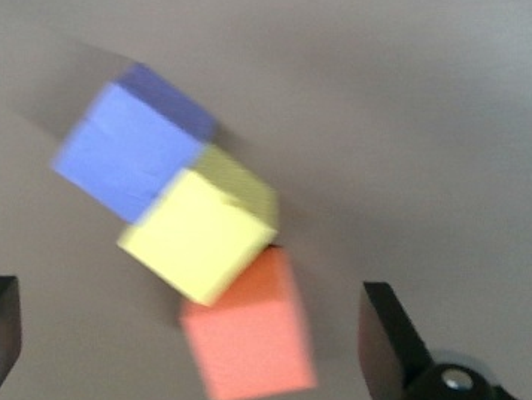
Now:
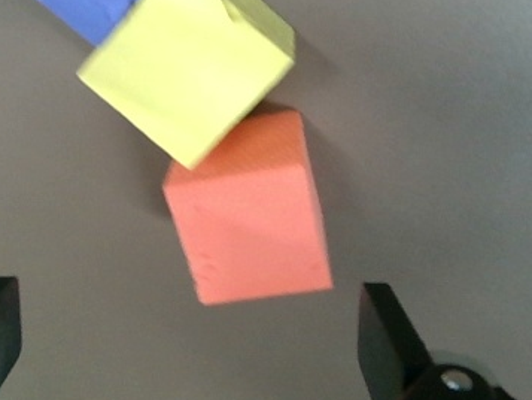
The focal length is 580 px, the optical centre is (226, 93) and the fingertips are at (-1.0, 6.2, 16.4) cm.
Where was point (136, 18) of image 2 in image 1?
[161, 207]
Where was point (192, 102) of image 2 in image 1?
[204, 260]
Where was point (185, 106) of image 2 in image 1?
[198, 264]
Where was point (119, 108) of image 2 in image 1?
[149, 265]
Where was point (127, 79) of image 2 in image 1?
[155, 247]
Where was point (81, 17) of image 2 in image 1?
[121, 206]
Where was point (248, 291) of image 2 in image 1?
[252, 393]
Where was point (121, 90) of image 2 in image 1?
[150, 254]
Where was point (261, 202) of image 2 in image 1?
[258, 327]
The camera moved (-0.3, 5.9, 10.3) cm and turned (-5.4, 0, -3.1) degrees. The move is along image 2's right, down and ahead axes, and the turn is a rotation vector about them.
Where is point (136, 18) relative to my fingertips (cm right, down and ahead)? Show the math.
Same point in image 1: (161, 207)
Lens distortion: small
With the camera's turn undone = (161, 207) rotated by (5.4, 0, 3.1) degrees = (157, 148)
Disparity in y = 148 - 18 = 130 px
Pixels from centre = 148 - 93 = 55 px
Depth = (focal length * move down - pixels from centre * move ahead) / disparity = (580 * 5.9 - 55 * 10.3) / 130 = (3422 - 566.5) / 130 = 2855.5 / 130 = 22.0 cm
Right of the camera = (x - centre x) * depth / focal length = (136 - 226) * 22.0 / 580 = -3.4 cm
Down from the camera = (y - centre y) * depth / focal length = (18 - 93) * 22.0 / 580 = -2.8 cm
From the fingertips = (right, down, depth) - fingertips = (-3.4, -2.8, 22.0) - (-1.0, 6.2, 16.4) = (-2.4, -9.0, 5.6) cm
Is that point where the fingertips would close? no
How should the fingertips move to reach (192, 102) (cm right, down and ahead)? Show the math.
Same point in image 1: (204, 260)
Lens distortion: small
With the camera's turn undone = (204, 260) rotated by (5.4, 0, 3.1) degrees = (197, 201)
Disparity in y = 201 - 102 = 99 px
Pixels from centre = 201 - 93 = 108 px
Depth = (focal length * move down - pixels from centre * move ahead) / disparity = (580 * 5.9 - 108 * 10.3) / 99 = (3422 - 1112.4) / 99 = 2309.6 / 99 = 23.3 cm
Right of the camera = (x - centre x) * depth / focal length = (192 - 226) * 23.3 / 580 = -1.4 cm
Down from the camera = (y - centre y) * depth / focal length = (102 - 93) * 23.3 / 580 = 0.4 cm
From the fingertips = (right, down, depth) - fingertips = (-1.4, 0.4, 23.3) - (-1.0, 6.2, 16.4) = (-0.4, -5.8, 6.9) cm
Is that point where the fingertips would close? no
